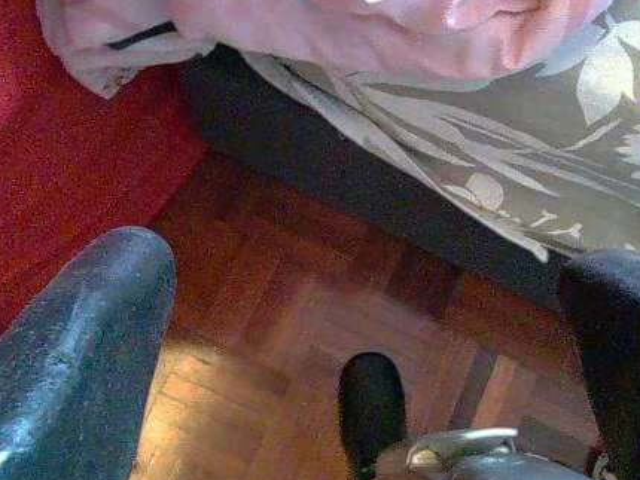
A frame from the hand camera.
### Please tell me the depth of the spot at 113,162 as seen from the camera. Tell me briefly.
It's about 21.5 in away.

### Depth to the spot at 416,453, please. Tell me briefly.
That's 14.0 in.

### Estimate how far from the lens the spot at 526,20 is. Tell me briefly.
10.9 in from the camera.

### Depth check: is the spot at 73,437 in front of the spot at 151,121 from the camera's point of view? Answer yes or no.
Yes

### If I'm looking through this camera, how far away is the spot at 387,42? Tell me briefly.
It's 12.3 in away.

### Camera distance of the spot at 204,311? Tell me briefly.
I'd say 26.7 in.

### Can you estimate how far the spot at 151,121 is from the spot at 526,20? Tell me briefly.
About 15.6 in apart.

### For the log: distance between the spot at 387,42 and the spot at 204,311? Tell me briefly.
Approximately 17.5 in.

